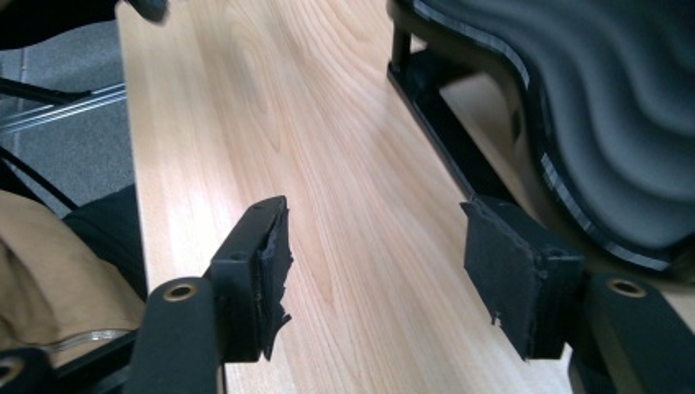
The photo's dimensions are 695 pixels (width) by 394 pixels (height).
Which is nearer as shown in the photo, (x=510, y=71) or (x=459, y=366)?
(x=510, y=71)

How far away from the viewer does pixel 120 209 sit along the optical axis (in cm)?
36.2

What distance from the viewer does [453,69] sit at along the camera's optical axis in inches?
13.30

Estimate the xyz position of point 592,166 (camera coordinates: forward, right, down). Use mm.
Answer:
(166, 115, -14)

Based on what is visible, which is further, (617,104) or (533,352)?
(617,104)

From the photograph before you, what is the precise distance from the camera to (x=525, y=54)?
201 mm

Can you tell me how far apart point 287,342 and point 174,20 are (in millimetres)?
398

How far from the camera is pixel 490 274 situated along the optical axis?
87 millimetres

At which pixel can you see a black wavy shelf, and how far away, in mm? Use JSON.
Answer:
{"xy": [623, 99], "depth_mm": 177}

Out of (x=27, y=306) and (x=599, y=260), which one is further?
(x=27, y=306)

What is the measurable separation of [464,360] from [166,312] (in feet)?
0.687

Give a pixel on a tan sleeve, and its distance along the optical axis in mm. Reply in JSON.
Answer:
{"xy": [49, 271], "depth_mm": 261}

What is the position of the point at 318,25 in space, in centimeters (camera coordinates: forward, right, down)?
(39.9, -3.2, -19.2)

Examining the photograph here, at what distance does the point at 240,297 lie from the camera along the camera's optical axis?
0.233 ft

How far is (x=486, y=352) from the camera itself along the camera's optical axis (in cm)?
22.4

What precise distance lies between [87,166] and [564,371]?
136.0cm

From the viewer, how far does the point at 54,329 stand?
253 millimetres

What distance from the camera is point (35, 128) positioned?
4.100ft

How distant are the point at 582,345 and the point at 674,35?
19.6 cm
